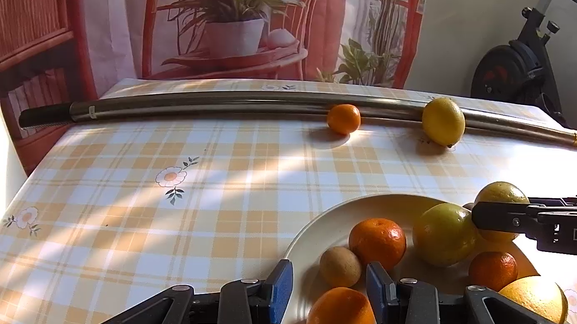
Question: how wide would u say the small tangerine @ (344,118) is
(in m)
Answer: 0.039 m

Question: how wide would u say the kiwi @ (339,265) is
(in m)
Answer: 0.028 m

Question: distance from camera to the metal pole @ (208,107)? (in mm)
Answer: 355 mm

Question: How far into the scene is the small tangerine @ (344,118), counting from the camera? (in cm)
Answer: 34.5 cm

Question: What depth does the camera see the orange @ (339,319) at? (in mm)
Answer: 150 mm

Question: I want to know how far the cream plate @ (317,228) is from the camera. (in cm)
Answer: 21.0 cm

